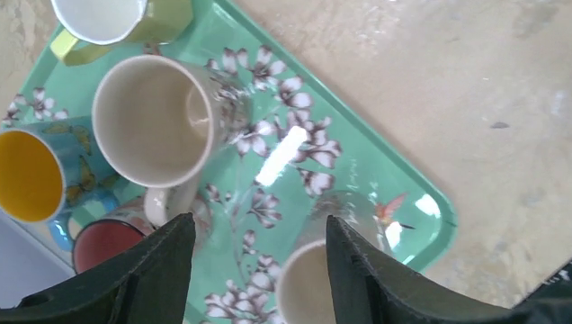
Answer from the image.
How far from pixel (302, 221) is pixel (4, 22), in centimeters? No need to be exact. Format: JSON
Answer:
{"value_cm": 40}
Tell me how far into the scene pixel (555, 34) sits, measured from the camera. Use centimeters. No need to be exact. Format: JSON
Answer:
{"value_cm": 34}
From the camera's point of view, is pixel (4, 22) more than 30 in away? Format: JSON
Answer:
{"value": false}
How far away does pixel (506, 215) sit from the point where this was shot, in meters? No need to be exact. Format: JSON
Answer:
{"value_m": 0.38}
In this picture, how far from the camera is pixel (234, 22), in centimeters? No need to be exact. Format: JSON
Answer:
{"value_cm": 38}
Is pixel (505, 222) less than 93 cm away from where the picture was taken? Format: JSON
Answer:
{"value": true}
